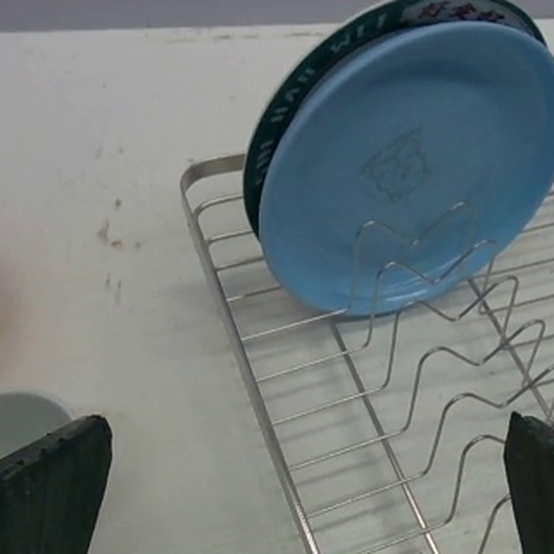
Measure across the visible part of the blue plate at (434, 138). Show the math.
Real span ≈ 19.0 cm
Edge pixels: (288, 289), (535, 42)
Apparent span = √((535 - 288)² + (289 - 42)²) = 349 px
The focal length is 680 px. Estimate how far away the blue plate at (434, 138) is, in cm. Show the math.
Distance = focal length × real span / apparent span = 680 × 19.0 / 349 = 37.0 cm
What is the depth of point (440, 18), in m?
0.329
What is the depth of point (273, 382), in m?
0.439
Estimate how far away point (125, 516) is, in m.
0.383
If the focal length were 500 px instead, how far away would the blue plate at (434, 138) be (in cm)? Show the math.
Distance = focal length × real span / apparent span = 500 × 19.0 / 349 = 27.2 cm
